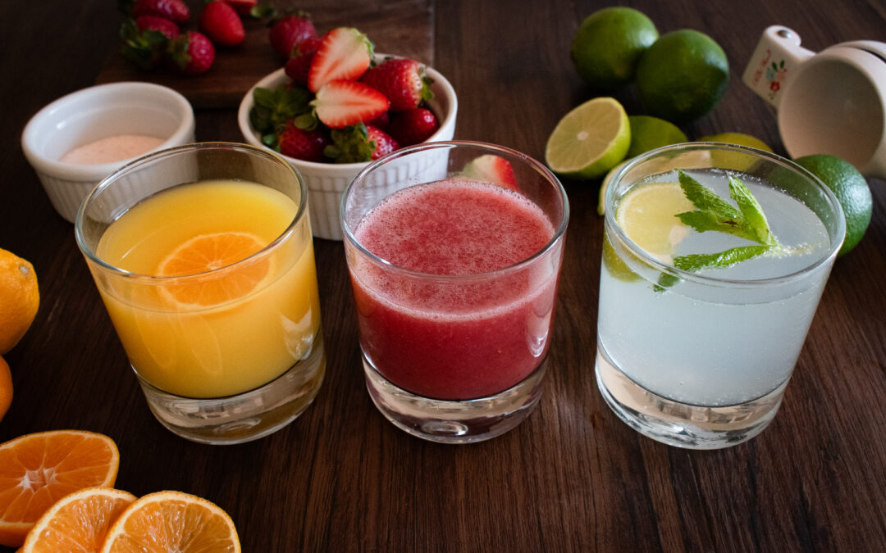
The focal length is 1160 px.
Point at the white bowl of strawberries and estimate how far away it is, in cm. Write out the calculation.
Pixel: (344, 114)
Edges: (246, 141), (449, 82)
Size in the image = sqrt((449 - 246)^2 + (141 - 82)^2) = 211 px
Actual size: about 9.9 cm
Distance = focal length * actual size / size in the image = 1160 * 9.9 / 211 = 54.4 cm
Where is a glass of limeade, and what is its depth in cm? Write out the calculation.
Pixel: (716, 307)
Edges: (671, 442), (745, 147)
Size in the image = sqrt((745 - 671)^2 + (442 - 147)^2) = 304 px
Actual size: about 11.4 cm
Distance = focal length * actual size / size in the image = 1160 * 11.4 / 304 = 43.5 cm
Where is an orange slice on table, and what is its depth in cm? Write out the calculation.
Pixel: (172, 527)
Edges: (111, 527), (234, 527)
Size in the image = 234 - 111 = 123 px
Actual size: about 4.2 cm
Distance = focal length * actual size / size in the image = 1160 * 4.2 / 123 = 39.6 cm
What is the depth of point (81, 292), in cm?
52.2
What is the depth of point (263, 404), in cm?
44.8
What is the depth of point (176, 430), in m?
0.453
